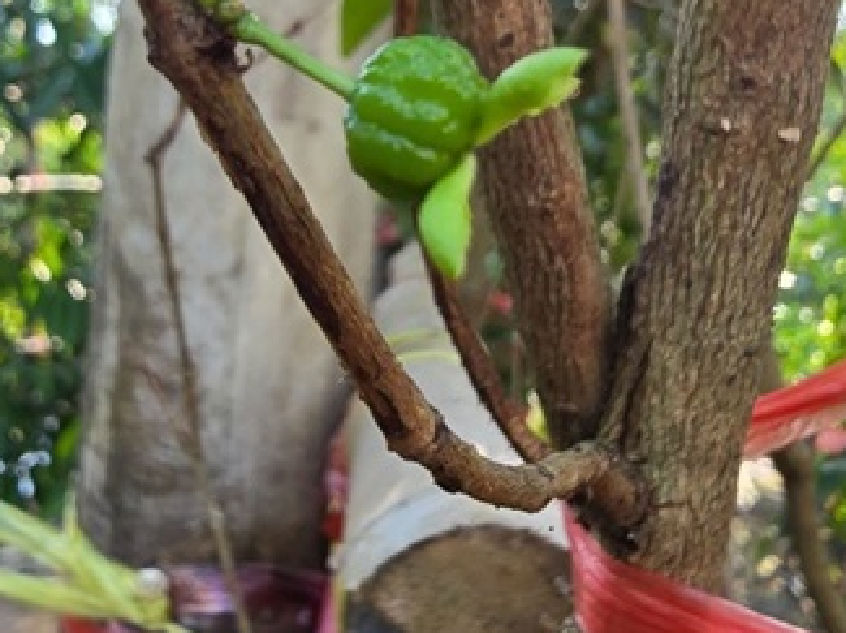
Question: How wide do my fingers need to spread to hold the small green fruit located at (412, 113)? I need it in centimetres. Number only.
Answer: 2.9

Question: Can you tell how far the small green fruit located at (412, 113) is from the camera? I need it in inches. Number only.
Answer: 12.5

